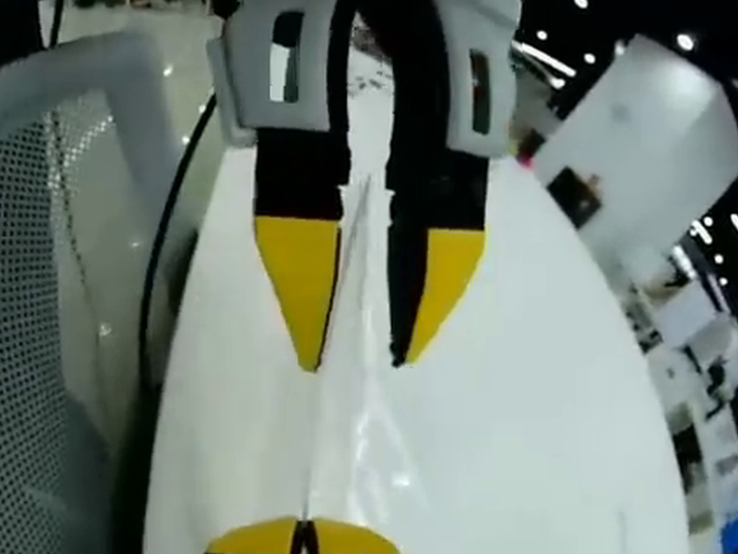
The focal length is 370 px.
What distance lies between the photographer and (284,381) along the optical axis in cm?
22.4

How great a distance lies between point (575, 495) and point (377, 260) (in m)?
0.348

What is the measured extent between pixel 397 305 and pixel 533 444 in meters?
0.302

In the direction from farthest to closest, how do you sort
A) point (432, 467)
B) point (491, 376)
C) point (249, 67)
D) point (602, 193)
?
point (602, 193) → point (491, 376) → point (432, 467) → point (249, 67)

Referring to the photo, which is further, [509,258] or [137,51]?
[509,258]

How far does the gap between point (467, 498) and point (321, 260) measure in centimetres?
24.0

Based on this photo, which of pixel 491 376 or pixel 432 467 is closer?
pixel 432 467

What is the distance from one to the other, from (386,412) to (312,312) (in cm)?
17.1

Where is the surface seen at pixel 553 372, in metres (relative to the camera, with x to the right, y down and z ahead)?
(0.253, 0.116, 0.447)

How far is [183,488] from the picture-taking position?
14.7cm

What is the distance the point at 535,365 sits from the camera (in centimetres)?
42.6

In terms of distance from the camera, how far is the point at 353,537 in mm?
82

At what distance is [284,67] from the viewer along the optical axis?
8.9 centimetres

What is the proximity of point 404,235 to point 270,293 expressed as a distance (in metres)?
0.167

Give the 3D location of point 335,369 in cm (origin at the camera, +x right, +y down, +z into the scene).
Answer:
(-2.3, 6.4, 25.3)

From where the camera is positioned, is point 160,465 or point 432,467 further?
point 432,467

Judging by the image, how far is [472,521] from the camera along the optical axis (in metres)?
0.231

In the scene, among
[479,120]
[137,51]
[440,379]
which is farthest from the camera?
[440,379]

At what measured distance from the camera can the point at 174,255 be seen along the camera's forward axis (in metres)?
0.246

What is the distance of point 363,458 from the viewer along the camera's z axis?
218 mm

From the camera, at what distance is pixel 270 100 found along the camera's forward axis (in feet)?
0.287

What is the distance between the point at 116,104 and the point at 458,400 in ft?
1.103

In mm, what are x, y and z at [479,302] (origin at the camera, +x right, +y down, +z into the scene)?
(133, 27, 434)
